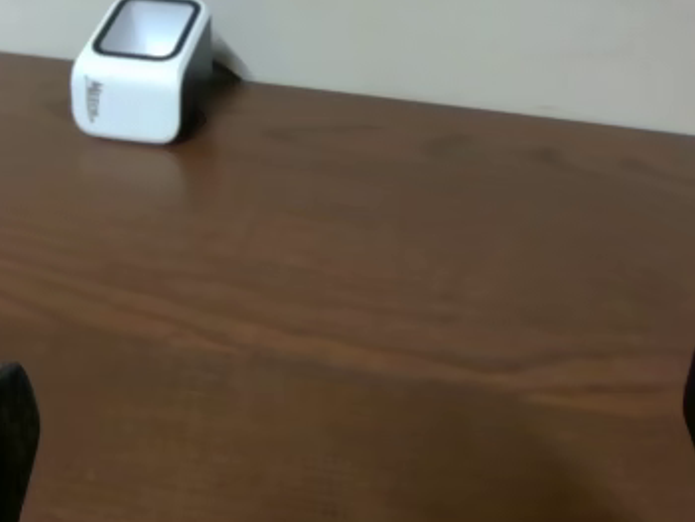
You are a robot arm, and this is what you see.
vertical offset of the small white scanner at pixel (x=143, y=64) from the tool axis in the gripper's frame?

down 5.4 cm

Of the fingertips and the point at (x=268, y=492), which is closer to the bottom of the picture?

the point at (x=268, y=492)

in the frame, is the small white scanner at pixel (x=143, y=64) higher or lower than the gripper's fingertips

higher

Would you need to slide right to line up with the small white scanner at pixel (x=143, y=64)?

no

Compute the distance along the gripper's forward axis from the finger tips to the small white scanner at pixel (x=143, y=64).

around 39.9 cm

